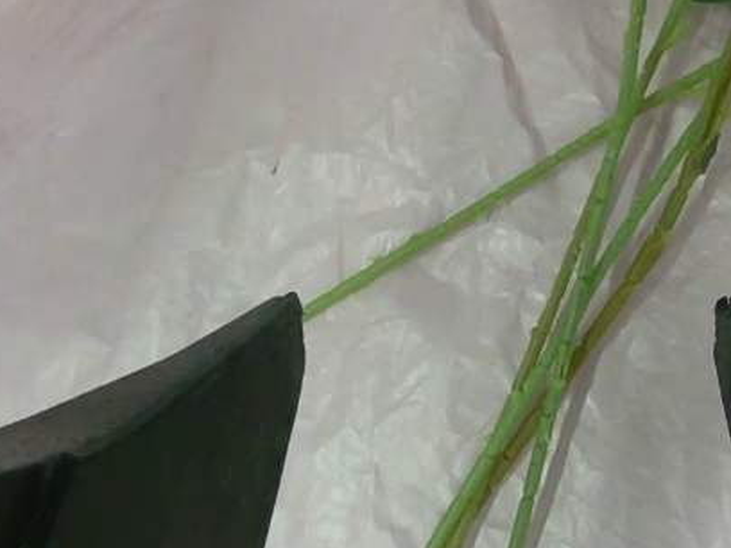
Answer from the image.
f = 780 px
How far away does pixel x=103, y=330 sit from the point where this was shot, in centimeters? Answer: About 33.6 cm.
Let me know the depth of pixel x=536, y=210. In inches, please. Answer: That's 11.3 in.
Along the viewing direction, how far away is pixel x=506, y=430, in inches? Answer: Approximately 10.5 in.
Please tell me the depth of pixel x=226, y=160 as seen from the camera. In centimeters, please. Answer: It's 33.3 cm away.
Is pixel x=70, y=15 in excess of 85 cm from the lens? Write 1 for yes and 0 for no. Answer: 0
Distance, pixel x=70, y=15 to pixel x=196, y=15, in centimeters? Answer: ~6.4 cm
